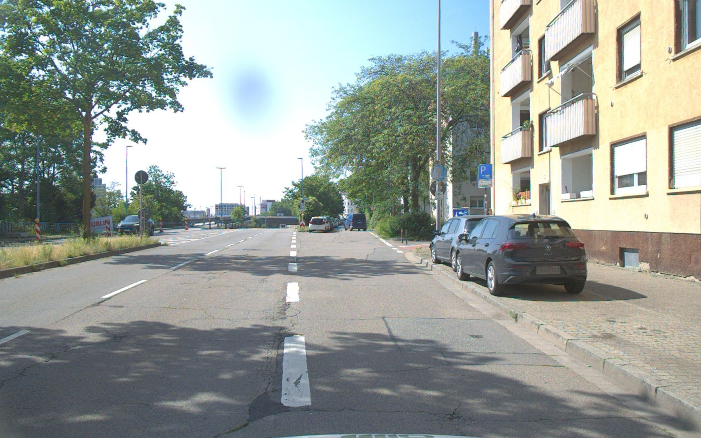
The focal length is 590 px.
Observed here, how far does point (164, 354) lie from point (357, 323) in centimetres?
299

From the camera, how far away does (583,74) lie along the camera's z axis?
64.9ft

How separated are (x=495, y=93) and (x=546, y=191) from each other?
7.89 metres

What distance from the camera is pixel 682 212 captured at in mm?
12639

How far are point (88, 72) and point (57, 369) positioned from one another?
16.4 metres

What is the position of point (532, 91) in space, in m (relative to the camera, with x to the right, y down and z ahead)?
(6.72, -4.50, 22.40)

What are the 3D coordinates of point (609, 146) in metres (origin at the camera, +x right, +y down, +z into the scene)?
(6.91, -1.80, 16.10)

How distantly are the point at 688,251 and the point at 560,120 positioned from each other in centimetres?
707

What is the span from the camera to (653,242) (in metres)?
13.9

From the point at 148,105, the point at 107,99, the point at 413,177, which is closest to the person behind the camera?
the point at 148,105

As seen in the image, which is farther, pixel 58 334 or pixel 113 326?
pixel 113 326

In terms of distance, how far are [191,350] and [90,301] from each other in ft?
15.0

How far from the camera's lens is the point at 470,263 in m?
13.1

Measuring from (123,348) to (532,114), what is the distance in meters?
19.0

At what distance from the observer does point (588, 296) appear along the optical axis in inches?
408

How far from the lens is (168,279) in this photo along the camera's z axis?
14.0m

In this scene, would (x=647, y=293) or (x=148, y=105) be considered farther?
(x=148, y=105)

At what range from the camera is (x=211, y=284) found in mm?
13001

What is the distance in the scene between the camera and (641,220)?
47.2 feet

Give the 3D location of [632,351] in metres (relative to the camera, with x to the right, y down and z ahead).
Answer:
(3.01, 1.41, 6.43)

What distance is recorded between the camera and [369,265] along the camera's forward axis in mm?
18291

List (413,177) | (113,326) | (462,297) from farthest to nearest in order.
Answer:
(413,177) → (462,297) → (113,326)

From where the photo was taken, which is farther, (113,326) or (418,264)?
(418,264)
